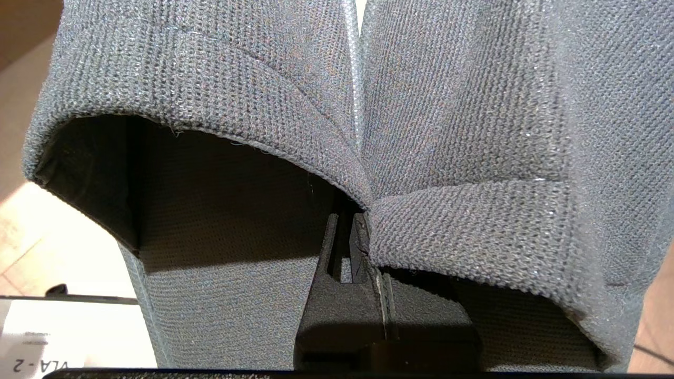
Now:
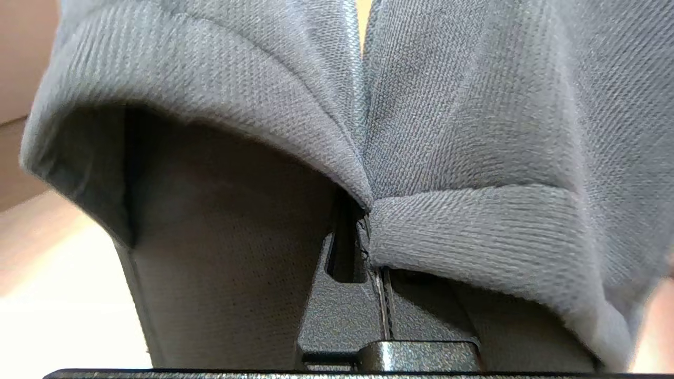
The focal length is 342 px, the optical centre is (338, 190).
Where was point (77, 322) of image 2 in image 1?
[74, 234]
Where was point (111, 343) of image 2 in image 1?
[114, 255]
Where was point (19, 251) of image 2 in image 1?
out of view
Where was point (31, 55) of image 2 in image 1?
out of view
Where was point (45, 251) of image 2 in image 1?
[17, 155]
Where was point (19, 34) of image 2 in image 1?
out of view
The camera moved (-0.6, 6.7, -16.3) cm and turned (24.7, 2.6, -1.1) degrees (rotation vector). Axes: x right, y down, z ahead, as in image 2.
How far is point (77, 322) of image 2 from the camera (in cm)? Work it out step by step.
Match in image 1: (74, 234)
Lens distortion: small
Corrected for the turn = (74, 234) rotated by (-24.7, -2.6, 1.1) degrees = (-3, 403)
Parallax in y = 403 - 322 = 81 px
Pixels from centre = 403 - 190 = 213 px
Depth = (focal length * move down - pixels from centre * move ahead) / parallax = (342 * 6.7 - 213 * (-16.3)) / 81 = (2291.4 - (-3471.9)) / 81 = 5763.3 / 81 = 71.2 cm
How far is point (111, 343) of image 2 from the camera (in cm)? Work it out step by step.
Match in image 1: (114, 255)
Lens distortion: small
Corrected for the turn = (114, 255) rotated by (-24.7, -2.6, 1.1) degrees = (38, 434)
Parallax in y = 434 - 343 = 91 px
Pixels from centre = 434 - 190 = 244 px
Depth = (focal length * move down - pixels from centre * move ahead) / parallax = (342 * 6.7 - 244 * (-16.3)) / 91 = (2291.4 - (-3977.2)) / 91 = 6268.6 / 91 = 68.9 cm
